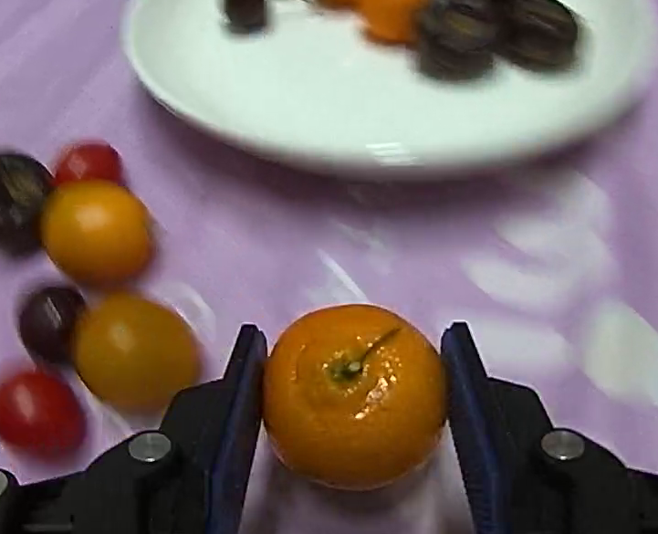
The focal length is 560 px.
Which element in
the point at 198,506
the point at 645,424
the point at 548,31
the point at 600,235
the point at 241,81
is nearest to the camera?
the point at 198,506

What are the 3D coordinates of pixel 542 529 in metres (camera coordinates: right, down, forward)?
(0.028, 0.036, 0.066)

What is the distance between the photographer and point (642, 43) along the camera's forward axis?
0.199 meters

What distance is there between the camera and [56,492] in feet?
0.251

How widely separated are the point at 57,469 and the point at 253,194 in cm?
12.5

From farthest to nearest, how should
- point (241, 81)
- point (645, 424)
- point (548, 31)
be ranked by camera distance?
1. point (241, 81)
2. point (548, 31)
3. point (645, 424)

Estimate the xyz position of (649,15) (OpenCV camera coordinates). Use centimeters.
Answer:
(14.7, -11.2, 20.8)

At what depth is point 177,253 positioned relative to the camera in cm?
20.3

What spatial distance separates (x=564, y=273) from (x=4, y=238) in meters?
0.207

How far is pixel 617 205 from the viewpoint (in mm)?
190

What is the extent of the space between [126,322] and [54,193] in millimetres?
87

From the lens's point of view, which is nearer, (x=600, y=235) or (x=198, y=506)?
(x=198, y=506)

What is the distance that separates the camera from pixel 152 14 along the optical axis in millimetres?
252

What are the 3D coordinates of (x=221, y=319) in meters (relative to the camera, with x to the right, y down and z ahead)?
(-0.036, 0.018, 0.186)

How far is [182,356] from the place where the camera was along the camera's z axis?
15.5cm

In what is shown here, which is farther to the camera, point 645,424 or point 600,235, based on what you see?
point 600,235

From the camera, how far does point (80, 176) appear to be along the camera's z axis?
0.653ft

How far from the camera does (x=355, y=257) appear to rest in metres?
0.195

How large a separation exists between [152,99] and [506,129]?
16.6 cm

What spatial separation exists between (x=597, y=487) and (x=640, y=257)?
0.135 m

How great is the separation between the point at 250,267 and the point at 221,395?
103mm

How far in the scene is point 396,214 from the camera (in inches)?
7.98

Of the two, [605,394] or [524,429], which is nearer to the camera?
[524,429]
